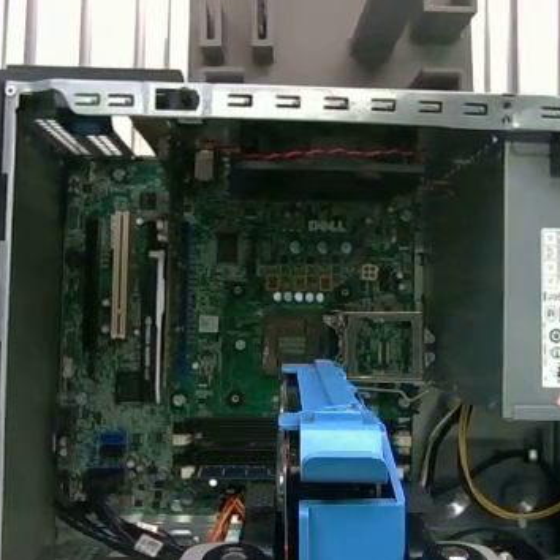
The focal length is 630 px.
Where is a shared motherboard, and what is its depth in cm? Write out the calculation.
Pixel: (203, 288)
Opposite edges: (64, 329), (423, 344)
Size in pixels = sqrt((423 - 64)^2 + (344 - 329)^2) = 359 px
Actual size: about 24.3 cm
Depth = focal length * actual size / size in pixels = 630 * 24.3 / 359 = 42.6 cm
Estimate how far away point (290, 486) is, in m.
0.130
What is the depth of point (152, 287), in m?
0.363
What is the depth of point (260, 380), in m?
0.435
